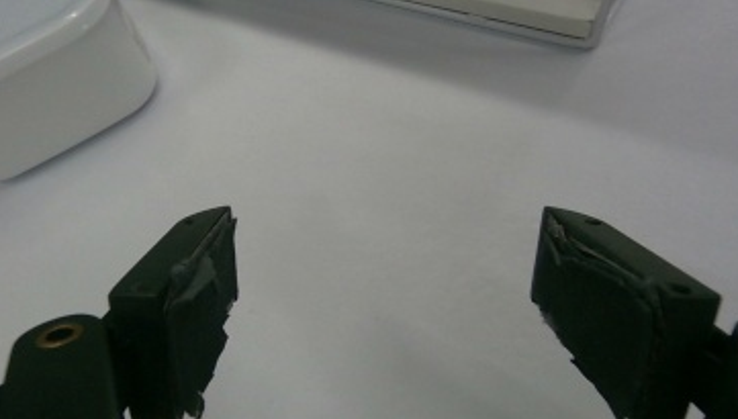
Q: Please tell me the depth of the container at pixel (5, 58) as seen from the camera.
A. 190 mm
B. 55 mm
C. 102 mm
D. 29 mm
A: A
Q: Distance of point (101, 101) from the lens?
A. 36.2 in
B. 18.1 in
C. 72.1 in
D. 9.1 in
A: D
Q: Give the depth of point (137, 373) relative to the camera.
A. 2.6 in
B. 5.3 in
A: A
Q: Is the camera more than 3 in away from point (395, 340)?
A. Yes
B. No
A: A
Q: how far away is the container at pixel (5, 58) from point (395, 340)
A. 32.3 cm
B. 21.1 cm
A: B
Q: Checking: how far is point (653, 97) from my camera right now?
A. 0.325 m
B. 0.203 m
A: B
